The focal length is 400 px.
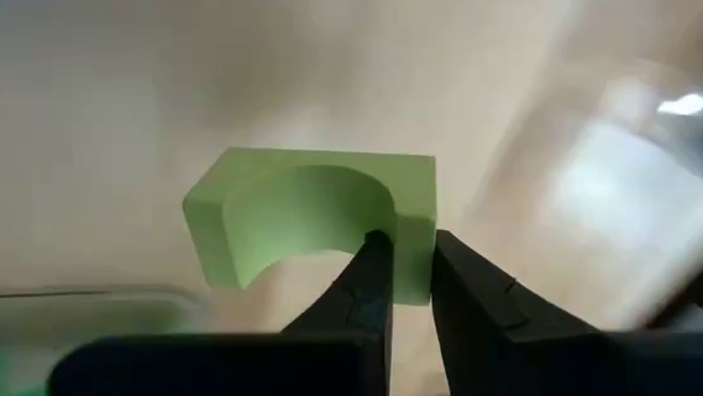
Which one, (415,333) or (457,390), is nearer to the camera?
(457,390)

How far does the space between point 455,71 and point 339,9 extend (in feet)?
0.179

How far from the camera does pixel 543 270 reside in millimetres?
278

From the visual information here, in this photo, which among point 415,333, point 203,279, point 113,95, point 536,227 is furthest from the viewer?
point 415,333

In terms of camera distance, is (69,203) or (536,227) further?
(536,227)

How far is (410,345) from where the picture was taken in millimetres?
292

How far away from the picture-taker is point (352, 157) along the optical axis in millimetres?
107

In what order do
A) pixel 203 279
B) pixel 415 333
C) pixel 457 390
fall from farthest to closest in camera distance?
pixel 415 333 → pixel 203 279 → pixel 457 390

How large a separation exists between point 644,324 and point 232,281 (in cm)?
45.5

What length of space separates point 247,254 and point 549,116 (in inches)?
6.25

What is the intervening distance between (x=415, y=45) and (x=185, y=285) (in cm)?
14.9

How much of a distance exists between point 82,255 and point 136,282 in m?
0.026

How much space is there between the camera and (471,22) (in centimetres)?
15.0

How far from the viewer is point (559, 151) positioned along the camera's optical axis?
0.680ft

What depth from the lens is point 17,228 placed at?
15.4cm

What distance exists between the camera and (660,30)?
0.577 feet

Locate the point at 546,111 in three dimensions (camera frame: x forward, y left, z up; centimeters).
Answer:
(18.8, -9.4, 4.1)

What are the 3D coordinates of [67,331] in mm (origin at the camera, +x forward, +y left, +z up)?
(179, 122, -57)

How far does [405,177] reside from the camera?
0.333 feet

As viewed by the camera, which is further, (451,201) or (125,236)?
(451,201)

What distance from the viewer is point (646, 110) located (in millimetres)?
206

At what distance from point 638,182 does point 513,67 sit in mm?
144

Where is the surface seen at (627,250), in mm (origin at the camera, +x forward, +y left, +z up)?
(294, -208, -40)
